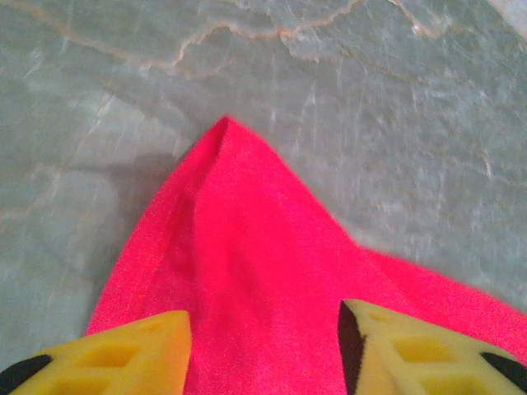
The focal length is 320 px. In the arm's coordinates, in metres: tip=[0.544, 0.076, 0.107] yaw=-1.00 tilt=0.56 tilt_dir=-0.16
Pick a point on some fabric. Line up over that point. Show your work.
Fabric: at (235, 246)
Spot straight below the gripper: (204, 257)
Gap right in the picture ~ 0.017 m
Gap up in the picture ~ 0.004 m
Picture right, in the arm's axes = (cos(yaw), sin(yaw)) = (cos(-1.00), sin(-1.00)) = (0.540, -0.841)
Picture up, in the arm's axes = (-sin(yaw), cos(yaw)) = (0.841, 0.540)
Move = gap right * picture right + gap up * picture up = 0.017 * (0.540, -0.841) + 0.004 * (0.841, 0.540) = (0.013, -0.012) m
Target = tip + move = (0.544, 0.076) + (0.013, -0.012) = (0.557, 0.064) m
Length of the move = sqrt(0.013**2 + (-0.012)**2) = 0.018 m
Lined up before moving (within 0.02 m)? 0.018 < 0.02, so yes
